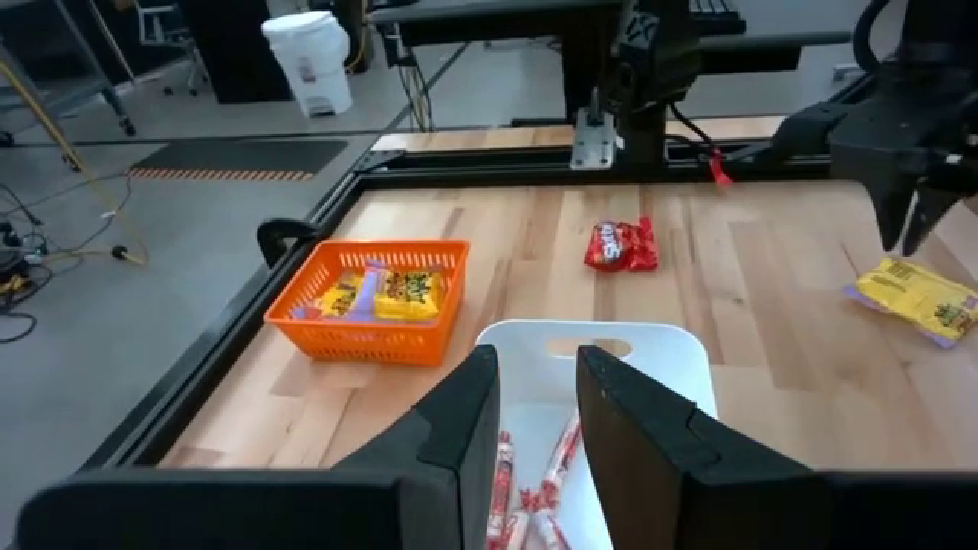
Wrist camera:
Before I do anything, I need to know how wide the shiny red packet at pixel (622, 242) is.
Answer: about 63 mm
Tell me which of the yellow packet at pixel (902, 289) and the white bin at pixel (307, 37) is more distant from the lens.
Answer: the white bin
